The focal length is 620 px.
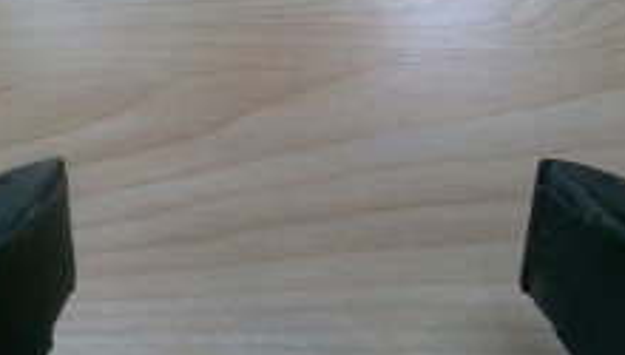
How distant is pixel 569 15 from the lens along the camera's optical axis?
0.165 metres

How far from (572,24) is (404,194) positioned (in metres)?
0.067

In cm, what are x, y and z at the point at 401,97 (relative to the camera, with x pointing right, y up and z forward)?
(2.2, 2.0, 15.5)

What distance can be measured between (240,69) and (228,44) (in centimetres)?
1.2

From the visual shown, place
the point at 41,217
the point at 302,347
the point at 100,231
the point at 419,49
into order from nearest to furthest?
the point at 41,217, the point at 302,347, the point at 100,231, the point at 419,49

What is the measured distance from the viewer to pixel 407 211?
135 mm

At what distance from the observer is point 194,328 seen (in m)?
0.124

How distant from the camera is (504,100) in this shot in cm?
15.0

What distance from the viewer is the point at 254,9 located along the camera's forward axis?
184 mm

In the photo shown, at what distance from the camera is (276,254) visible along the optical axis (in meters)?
0.133

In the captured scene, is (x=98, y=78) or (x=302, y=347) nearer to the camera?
(x=302, y=347)

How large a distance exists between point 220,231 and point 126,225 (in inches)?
0.92

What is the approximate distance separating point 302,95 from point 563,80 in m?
0.062

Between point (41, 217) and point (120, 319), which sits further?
point (120, 319)

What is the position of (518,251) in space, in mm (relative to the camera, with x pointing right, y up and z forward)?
(40, -14, 127)

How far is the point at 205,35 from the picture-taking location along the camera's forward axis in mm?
180

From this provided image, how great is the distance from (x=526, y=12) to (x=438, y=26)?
2.3 centimetres

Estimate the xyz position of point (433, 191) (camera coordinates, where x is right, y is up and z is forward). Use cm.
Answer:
(2.6, -0.3, 13.7)

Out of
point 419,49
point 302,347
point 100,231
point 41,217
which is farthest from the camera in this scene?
point 419,49

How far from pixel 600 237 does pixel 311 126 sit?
0.083m

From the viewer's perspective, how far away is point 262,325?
12.3 cm

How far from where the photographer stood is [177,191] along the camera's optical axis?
0.146m

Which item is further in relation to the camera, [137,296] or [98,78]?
[98,78]
